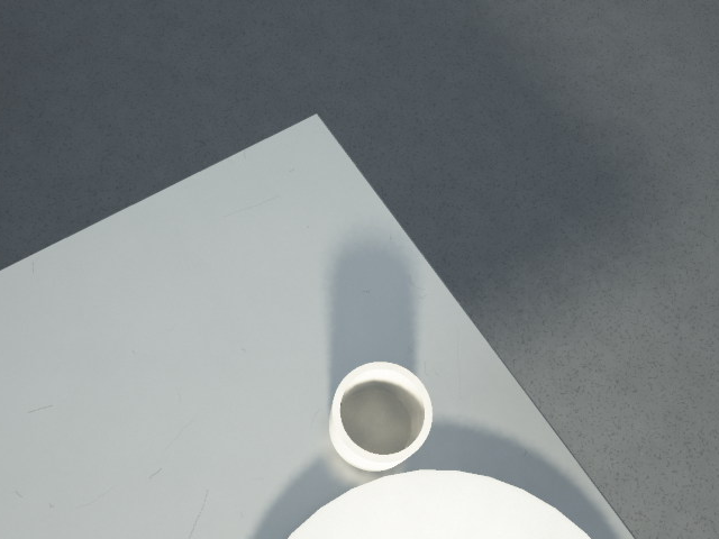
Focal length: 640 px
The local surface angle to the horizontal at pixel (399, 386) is 90 deg.
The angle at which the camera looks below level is 66 deg.
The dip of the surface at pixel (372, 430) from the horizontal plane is 0 deg.
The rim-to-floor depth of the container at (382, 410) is 52 millimetres.
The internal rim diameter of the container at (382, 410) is 53 millimetres.
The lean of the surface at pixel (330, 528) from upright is 76 deg.
